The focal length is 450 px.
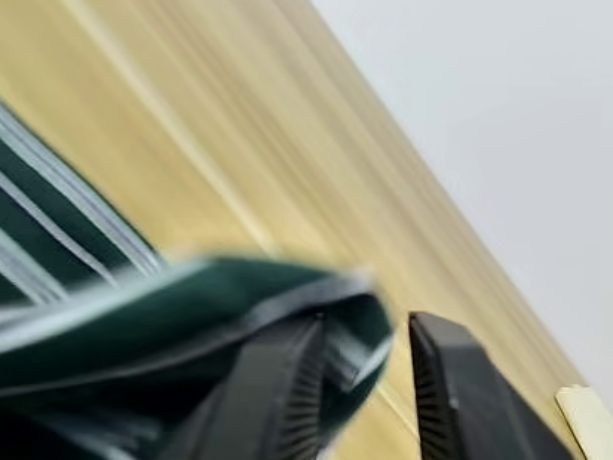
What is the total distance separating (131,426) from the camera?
0.382 ft

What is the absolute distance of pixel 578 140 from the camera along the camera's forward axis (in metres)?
0.452

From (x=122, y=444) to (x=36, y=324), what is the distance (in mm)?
39

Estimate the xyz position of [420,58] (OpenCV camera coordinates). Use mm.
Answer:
(113, -167, 469)

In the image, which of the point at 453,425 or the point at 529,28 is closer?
the point at 453,425

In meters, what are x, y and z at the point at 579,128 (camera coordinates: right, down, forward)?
(0.266, -0.098, 0.448)

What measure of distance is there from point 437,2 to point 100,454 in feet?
1.528

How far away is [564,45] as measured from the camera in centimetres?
43.2

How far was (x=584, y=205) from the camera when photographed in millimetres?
470

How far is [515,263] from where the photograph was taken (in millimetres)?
514

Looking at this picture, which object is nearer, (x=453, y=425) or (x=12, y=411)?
(x=453, y=425)

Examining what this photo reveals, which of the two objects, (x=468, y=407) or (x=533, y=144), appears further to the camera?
(x=533, y=144)

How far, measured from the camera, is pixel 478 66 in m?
0.456

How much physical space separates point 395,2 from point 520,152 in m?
0.191

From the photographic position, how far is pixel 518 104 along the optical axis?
0.457 m

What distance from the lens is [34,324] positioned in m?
0.119

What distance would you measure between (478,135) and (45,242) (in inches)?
16.99

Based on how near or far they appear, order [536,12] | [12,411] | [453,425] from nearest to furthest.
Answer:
[453,425] < [12,411] < [536,12]

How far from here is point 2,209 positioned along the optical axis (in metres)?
0.146

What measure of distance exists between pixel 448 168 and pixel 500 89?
87 mm

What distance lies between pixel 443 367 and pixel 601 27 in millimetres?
471

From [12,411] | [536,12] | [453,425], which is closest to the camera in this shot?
[453,425]

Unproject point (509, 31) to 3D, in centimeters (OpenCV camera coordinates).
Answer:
(18.9, -18.2, 44.2)
